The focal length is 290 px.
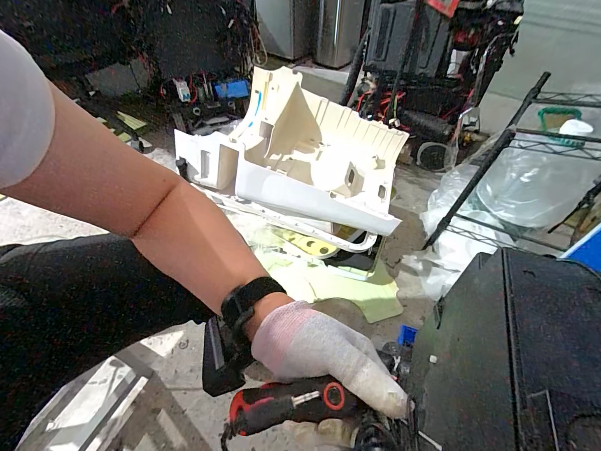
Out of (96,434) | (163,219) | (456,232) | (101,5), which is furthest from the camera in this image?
(101,5)

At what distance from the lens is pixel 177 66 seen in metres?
1.292

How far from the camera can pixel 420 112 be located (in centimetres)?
116.4

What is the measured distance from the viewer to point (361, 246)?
751mm

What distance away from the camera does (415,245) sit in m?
1.033

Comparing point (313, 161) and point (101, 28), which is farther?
point (101, 28)

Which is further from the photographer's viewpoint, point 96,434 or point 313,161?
point 313,161

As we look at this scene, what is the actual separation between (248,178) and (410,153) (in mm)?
873

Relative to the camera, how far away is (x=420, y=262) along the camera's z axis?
97.3cm

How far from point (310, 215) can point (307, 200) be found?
0.256 feet

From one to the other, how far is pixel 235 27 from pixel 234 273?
1346mm

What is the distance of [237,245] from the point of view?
0.296 m

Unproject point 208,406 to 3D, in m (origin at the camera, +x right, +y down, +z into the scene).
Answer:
(-0.224, 0.444, 0.714)

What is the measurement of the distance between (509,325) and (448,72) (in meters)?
1.092

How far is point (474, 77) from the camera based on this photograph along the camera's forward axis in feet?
3.313

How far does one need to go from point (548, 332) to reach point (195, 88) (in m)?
1.523

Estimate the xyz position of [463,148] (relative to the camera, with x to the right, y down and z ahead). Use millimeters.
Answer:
(694, -326, 1239)

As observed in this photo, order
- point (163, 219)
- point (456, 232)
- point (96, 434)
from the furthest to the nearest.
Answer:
point (456, 232), point (96, 434), point (163, 219)

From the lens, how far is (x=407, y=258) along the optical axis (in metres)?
0.998

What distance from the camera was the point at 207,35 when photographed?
4.134ft

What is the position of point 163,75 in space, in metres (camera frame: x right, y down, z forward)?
(-0.607, -0.661, 1.288)

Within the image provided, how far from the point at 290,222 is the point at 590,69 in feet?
6.635

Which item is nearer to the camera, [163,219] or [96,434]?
[163,219]
